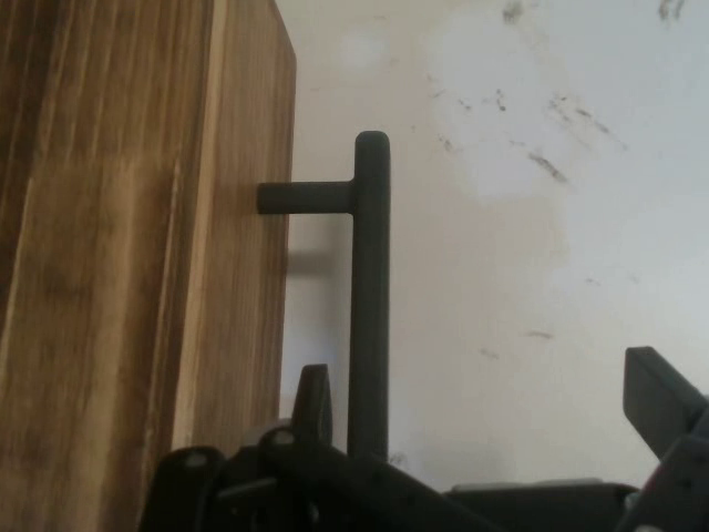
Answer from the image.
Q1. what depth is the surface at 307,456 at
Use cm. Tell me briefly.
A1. Roughly 11.7cm.

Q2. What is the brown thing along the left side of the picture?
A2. It is a piece of wooden furniture with visible grain.

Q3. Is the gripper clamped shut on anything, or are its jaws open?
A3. Its jaws are open

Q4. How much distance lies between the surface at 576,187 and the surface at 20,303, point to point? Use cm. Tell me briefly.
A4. The distance is about 25.2cm.

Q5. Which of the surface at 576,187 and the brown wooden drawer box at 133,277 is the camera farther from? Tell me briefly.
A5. My answer is the surface at 576,187.

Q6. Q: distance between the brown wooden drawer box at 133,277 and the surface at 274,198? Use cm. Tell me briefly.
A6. ~8.9cm

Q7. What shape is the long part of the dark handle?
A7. A straight, slender bar

